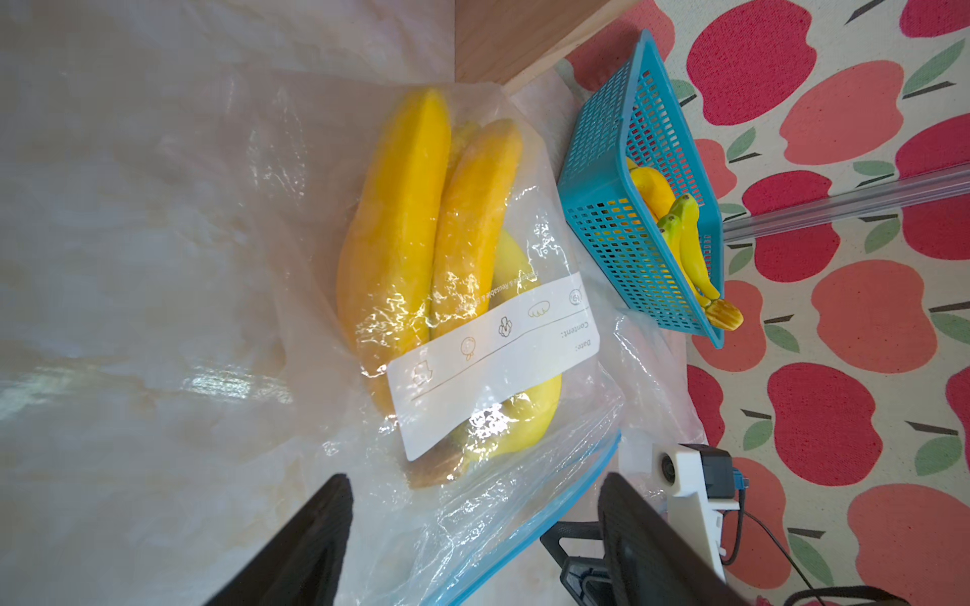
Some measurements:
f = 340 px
- the white label at pixel (537, 335) aperture needed: 2 inches
- Distance (the white label at pixel (537, 335), the banana at pixel (389, 245)): 4 inches
